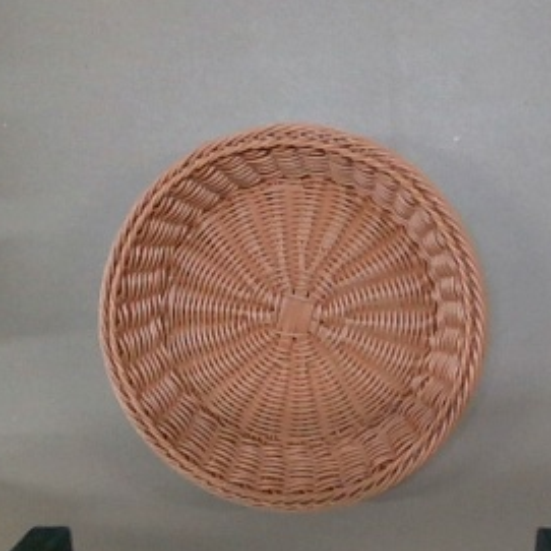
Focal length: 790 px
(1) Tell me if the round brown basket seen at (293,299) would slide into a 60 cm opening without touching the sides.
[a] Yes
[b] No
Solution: a
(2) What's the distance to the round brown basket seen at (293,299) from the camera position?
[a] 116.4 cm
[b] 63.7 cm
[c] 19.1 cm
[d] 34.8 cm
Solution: b
